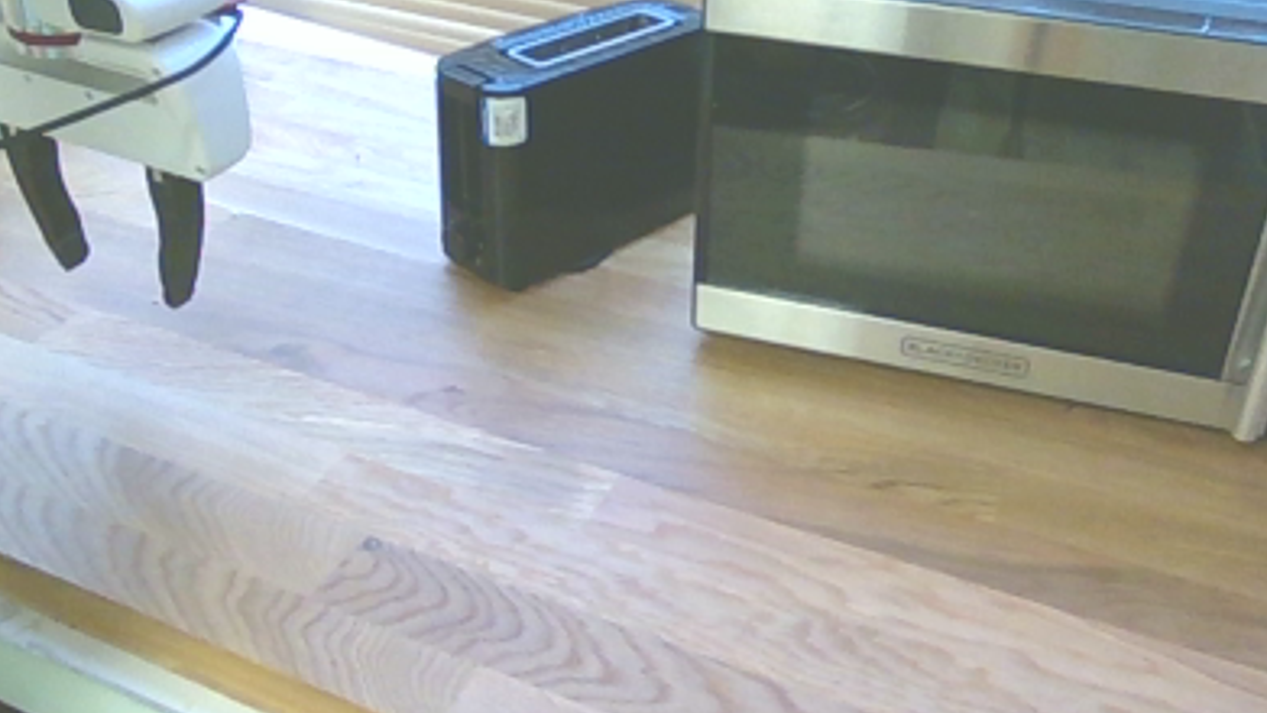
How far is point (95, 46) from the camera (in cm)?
63.1
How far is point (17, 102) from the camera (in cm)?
69.6
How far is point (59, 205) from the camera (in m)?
0.746
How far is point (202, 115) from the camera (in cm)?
63.7
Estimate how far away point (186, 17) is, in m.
0.625
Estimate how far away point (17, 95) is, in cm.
69.3
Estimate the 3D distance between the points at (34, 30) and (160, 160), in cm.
8.7
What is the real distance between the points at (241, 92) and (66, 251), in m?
0.188
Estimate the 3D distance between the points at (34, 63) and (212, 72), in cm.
11.5
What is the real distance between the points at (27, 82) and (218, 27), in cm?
12.1
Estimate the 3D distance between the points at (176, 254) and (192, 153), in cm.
8.6
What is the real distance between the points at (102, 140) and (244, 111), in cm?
8.3
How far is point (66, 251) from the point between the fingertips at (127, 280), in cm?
4.3
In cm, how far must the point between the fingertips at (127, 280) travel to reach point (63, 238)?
4.6
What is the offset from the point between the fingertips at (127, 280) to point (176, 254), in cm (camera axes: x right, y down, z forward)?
4.5, -1.5, -4.5
